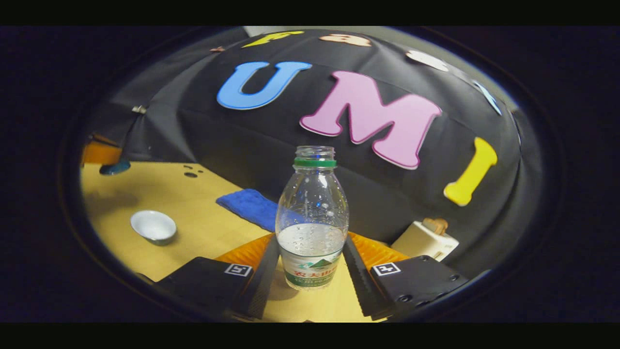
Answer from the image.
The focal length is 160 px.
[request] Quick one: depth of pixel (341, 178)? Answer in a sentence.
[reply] I'd say 54.4 cm.
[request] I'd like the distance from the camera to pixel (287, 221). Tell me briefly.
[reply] Roughly 11.6 cm from the viewpoint.
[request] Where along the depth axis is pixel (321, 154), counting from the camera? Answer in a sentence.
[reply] It's about 11.1 cm away.
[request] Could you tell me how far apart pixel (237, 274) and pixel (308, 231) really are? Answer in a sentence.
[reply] The distance is about 6.0 cm.
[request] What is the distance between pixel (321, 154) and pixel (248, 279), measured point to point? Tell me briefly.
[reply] Somewhere around 10.2 cm.
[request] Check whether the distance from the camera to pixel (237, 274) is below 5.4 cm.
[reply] no
